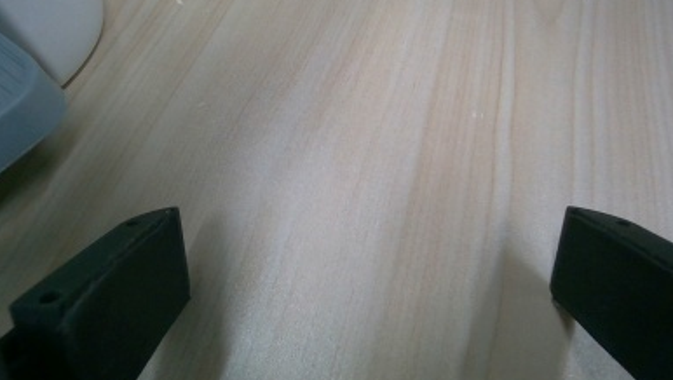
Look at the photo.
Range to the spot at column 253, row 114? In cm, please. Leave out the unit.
12.3

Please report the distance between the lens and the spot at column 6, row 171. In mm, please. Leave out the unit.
111

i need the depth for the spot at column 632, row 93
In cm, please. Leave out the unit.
13.0

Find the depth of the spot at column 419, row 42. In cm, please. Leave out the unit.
13.9

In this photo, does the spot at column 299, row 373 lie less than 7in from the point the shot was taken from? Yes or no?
Yes

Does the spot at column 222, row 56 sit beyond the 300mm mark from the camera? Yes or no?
No

